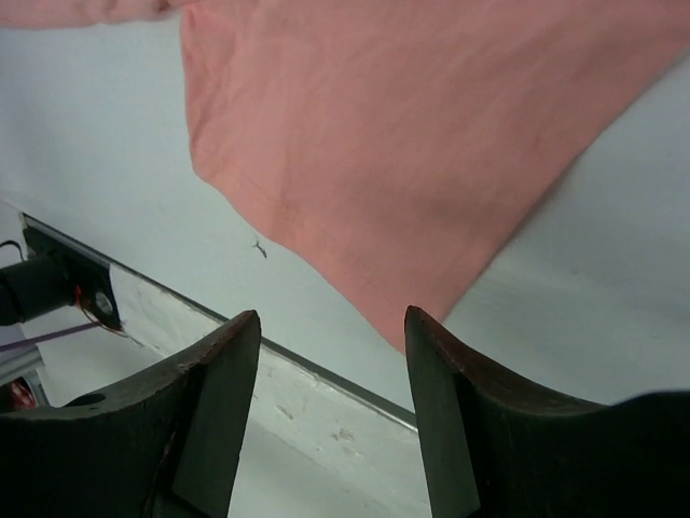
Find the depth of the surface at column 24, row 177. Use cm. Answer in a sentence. The surface at column 24, row 177 sits 50.7 centimetres from the camera.
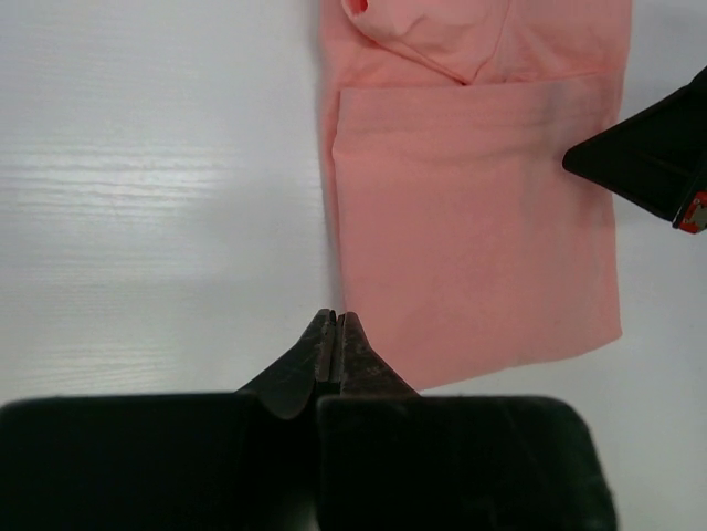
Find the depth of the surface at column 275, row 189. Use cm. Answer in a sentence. The surface at column 275, row 189 sits 25.1 centimetres from the camera.
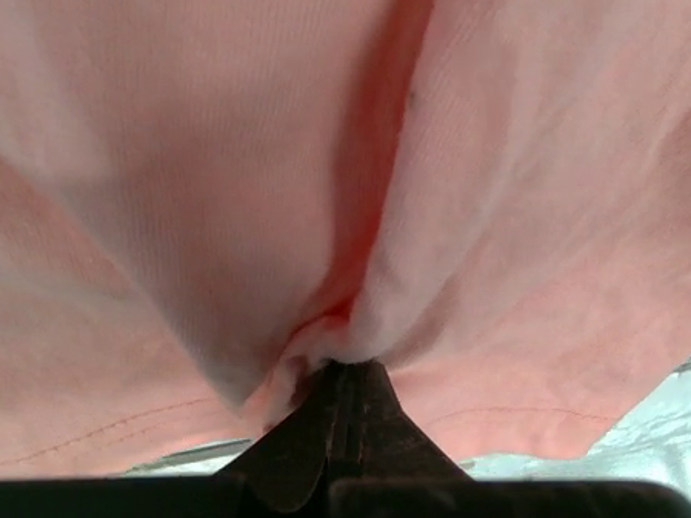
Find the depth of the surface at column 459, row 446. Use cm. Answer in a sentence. The surface at column 459, row 446 sits 18.7 centimetres from the camera.
